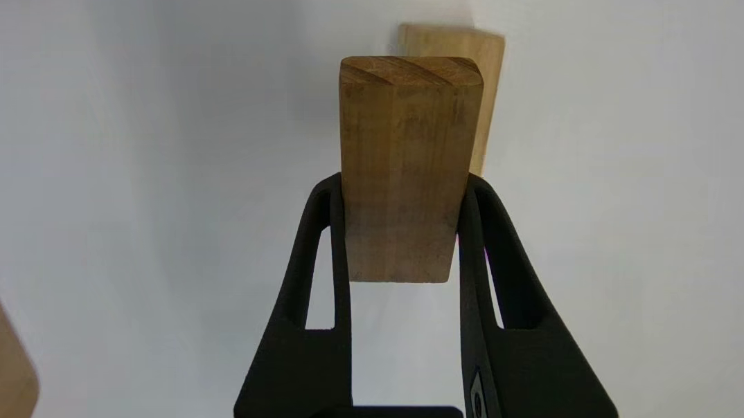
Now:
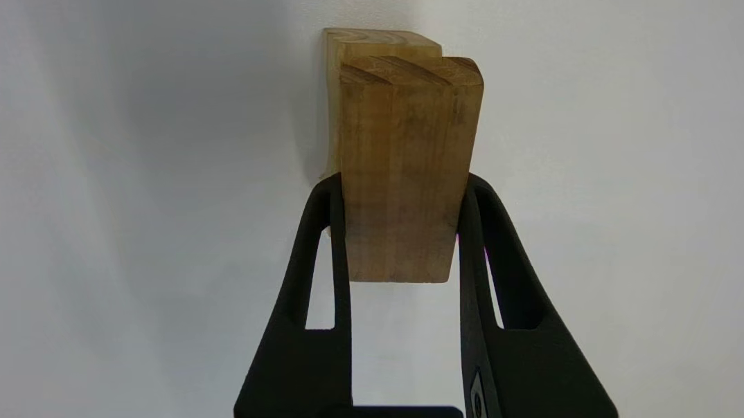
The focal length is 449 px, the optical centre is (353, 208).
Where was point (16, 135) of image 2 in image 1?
[132, 116]
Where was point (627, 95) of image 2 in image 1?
[663, 93]
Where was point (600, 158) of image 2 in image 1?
[637, 152]
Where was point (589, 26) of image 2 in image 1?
[628, 29]
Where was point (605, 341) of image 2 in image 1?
[640, 332]
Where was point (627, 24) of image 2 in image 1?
[663, 27]
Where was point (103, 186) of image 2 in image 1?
[197, 162]
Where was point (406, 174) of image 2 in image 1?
moved
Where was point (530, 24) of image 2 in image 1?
[573, 27]
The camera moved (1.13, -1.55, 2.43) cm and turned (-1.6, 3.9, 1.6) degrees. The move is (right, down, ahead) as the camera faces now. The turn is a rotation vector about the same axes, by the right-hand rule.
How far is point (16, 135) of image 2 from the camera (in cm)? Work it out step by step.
Same point in image 1: (132, 116)
Lens distortion: small
With the camera's turn undone = (132, 116) rotated by (1.6, -3.9, -1.6) degrees = (88, 106)
Disparity in x = 88 - 16 = 72 px
Pixels from centre = 88 - 353 = -265 px
Depth = (focal length · move right - pixels from centre · move ahead) / disparity = (449 · 1.13 - (-265) · 2.43) / 72 = (507.37 - (-643.95)) / 72 = 1151.32 / 72 = 16.0 cm
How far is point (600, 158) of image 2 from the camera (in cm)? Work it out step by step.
Same point in image 1: (637, 152)
Lens distortion: small
With the camera's turn undone = (637, 152) rotated by (1.6, -3.9, -1.6) degrees = (595, 134)
Disparity in y = 134 - 158 = -24 px
Pixels from centre = 134 - 208 = -74 px
Depth = (focal length · move down - pixels from centre · move ahead) / disparity = (449 · (-1.55) - (-74) · 2.43) / (-24) = (-695.95 - (-179.82)) / (-24) = -516.13 / (-24) = 21.5 cm
